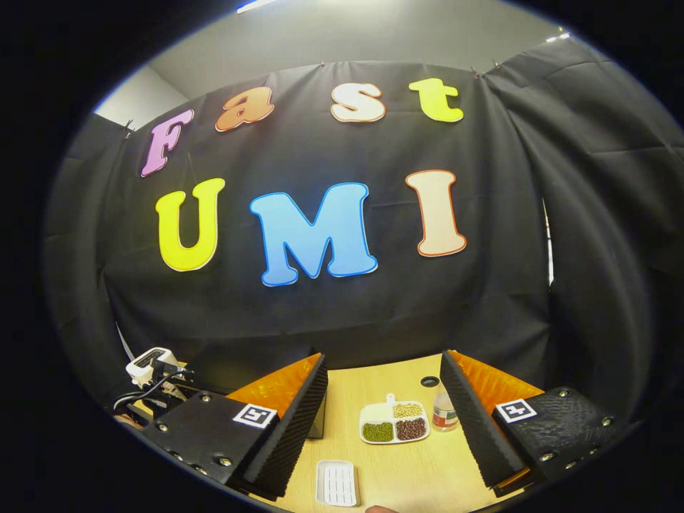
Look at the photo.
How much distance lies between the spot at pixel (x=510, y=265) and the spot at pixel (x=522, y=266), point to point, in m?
The spot at pixel (x=510, y=265) and the spot at pixel (x=522, y=266) sit about 0.042 m from each other.

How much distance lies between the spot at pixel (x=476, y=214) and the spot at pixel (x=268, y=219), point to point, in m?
The spot at pixel (x=476, y=214) and the spot at pixel (x=268, y=219) sit about 0.635 m from each other.

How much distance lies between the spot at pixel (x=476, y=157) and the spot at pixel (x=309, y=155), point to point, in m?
The spot at pixel (x=476, y=157) and the spot at pixel (x=309, y=155) sit about 0.544 m from each other.

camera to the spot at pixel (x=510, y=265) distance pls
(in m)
Looking through the camera, the spot at pixel (x=510, y=265) is about 0.563 m away.

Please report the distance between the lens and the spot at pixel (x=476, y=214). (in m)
The camera depth at the spot at pixel (x=476, y=214) is 0.615 m.

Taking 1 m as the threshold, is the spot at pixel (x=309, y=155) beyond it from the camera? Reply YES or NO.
NO

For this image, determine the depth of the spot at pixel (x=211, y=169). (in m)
The spot at pixel (x=211, y=169) appears at a camera distance of 0.603 m.

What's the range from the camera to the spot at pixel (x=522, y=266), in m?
Looking through the camera, the spot at pixel (x=522, y=266) is about 0.540 m away.

